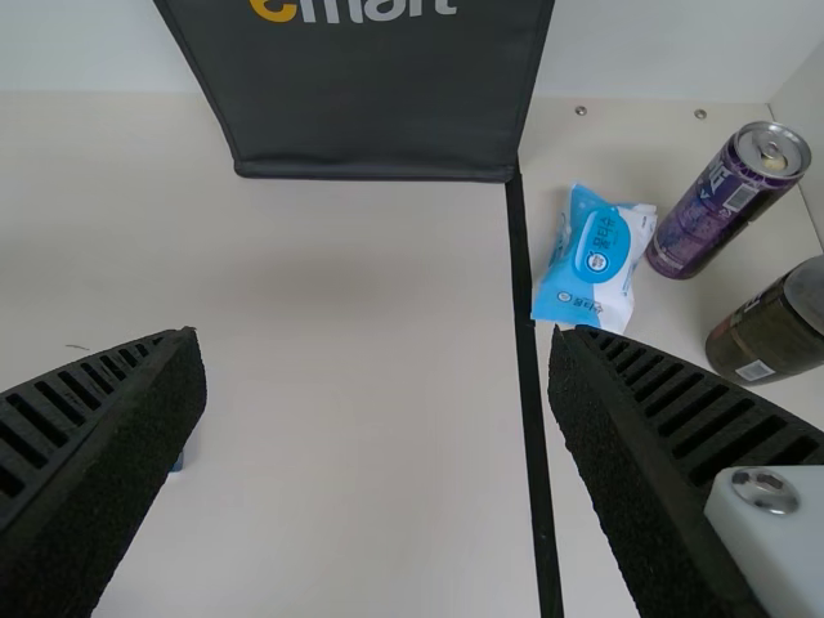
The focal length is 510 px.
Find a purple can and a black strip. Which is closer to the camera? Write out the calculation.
Purple can: pixel (762, 161), depth ~ 37.4 cm
Black strip: pixel (516, 213), depth ~ 53.2 cm
Compare the depths: 37.4 < 53.2
Closer to the camera: purple can
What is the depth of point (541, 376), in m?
0.456
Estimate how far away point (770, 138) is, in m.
0.382
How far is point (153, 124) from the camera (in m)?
0.578
